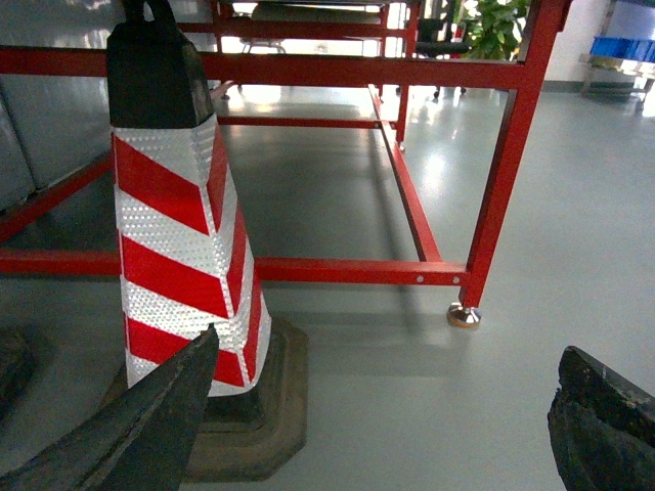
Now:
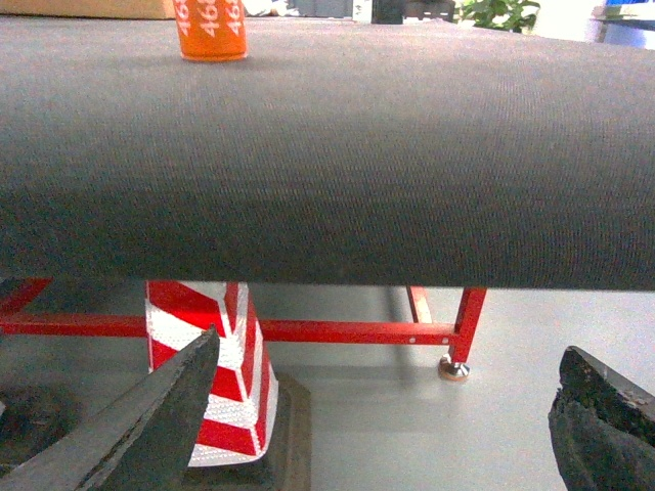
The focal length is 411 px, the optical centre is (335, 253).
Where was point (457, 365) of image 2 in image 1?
[468, 311]
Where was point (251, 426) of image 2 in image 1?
[238, 349]
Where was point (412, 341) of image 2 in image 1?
[420, 280]
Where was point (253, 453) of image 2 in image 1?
[241, 384]
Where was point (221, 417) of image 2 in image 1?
hidden
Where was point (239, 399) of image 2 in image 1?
[225, 315]
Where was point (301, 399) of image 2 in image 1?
[296, 340]
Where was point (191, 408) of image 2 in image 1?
on the gripper
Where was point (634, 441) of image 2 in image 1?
on the gripper
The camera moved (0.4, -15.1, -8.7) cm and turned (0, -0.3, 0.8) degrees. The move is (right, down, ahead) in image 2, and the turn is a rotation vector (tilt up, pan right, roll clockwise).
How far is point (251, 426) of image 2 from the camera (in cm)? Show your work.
Match in image 1: (238, 349)
Lens distortion: small
Corrected for the turn = (238, 349) rotated by (0, 0.3, -0.8) degrees = (242, 350)
Shift in y = 350 − 426 = -76 px
Pixels from centre = 350 − 253 = 97 px
Depth = (focal length × move down − pixels from centre × move ahead) ÷ shift = (411 × (-15.1) − 97 × (-8.7)) ÷ (-76) = (-6206.1 − (-843.9)) ÷ (-76) = -5362.2 ÷ (-76) = 70.6 cm
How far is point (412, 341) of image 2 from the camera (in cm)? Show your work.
Match in image 1: (420, 280)
Lens distortion: small
Corrected for the turn = (420, 280) rotated by (0, 0.3, -0.8) degrees = (423, 279)
Shift in y = 279 − 341 = -62 px
Pixels from centre = 279 − 253 = 26 px
Depth = (focal length × move down − pixels from centre × move ahead) ÷ shift = (411 × (-15.1) − 26 × (-8.7)) ÷ (-62) = (-6206.1 − (-226.2)) ÷ (-62) = -5979.9 ÷ (-62) = 96.4 cm
